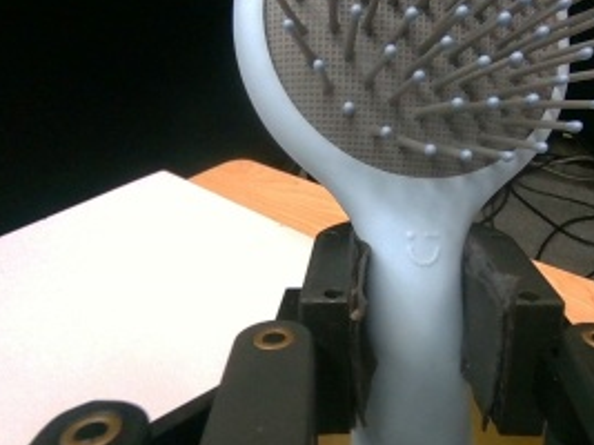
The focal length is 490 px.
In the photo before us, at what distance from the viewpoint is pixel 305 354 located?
0.217 ft

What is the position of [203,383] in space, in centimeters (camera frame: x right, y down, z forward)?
(-5.2, 9.1, 27.9)

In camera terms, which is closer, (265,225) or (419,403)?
(419,403)

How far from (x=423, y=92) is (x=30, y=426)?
11.16 inches

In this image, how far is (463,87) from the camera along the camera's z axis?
8.1 cm

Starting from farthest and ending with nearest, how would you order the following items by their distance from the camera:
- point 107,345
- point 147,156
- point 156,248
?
1. point 147,156
2. point 156,248
3. point 107,345

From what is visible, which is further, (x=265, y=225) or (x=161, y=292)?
(x=265, y=225)

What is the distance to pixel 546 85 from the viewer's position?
0.079 meters

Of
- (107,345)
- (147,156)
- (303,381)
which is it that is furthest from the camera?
(147,156)

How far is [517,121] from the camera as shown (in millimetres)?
82

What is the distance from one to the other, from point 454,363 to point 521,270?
0.078 ft

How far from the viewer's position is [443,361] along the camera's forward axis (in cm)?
8.8

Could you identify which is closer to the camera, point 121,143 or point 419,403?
point 419,403

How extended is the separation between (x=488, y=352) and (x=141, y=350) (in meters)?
0.272

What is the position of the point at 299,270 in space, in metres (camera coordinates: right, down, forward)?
(0.003, 0.035, 0.358)

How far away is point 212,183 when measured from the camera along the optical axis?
0.545 m

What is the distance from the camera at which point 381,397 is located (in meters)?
0.090

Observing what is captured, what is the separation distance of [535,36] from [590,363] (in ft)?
0.175

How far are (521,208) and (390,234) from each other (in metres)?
1.679

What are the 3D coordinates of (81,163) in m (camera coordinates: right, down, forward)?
(-0.324, -0.089, 0.787)

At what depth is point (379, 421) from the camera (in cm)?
9.0

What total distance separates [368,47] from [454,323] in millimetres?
52

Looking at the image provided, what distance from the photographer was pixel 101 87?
798mm
